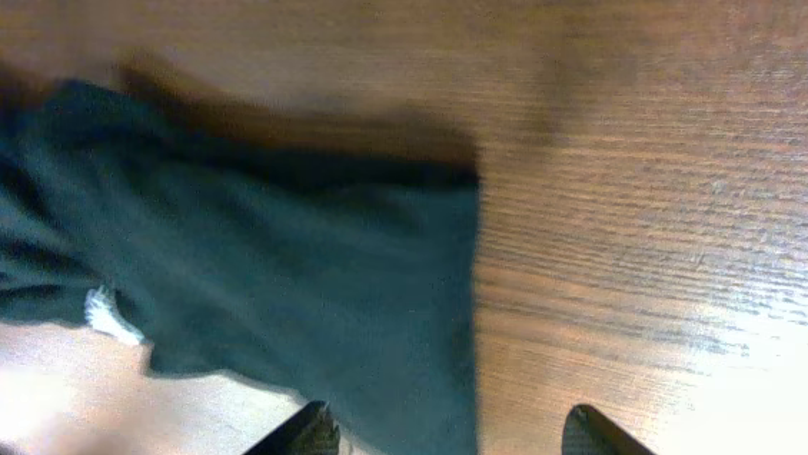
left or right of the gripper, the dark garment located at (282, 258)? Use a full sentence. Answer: To reach the dark garment located at (282, 258), the hand has to go left.
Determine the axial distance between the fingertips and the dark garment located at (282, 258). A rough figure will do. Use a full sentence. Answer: The along-axis distance from the fingertips to the dark garment located at (282, 258) works out to 9cm.
